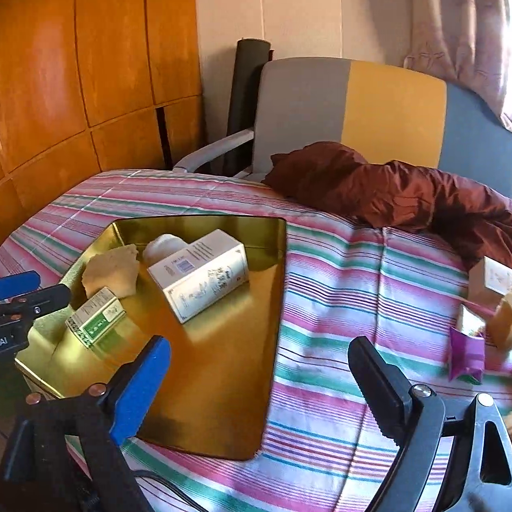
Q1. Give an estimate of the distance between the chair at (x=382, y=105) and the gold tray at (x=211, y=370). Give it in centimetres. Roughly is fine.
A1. About 95 centimetres apart.

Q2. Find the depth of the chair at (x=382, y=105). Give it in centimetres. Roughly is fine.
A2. That's 68 centimetres.

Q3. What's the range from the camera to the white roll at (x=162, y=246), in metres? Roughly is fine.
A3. I'd estimate 0.30 metres.

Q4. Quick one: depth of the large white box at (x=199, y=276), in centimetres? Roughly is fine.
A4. 24 centimetres or so.

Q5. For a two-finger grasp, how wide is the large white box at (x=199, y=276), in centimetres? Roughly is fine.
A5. That'd be about 10 centimetres.

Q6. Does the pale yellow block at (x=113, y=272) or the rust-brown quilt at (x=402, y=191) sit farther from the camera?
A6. I think the rust-brown quilt.

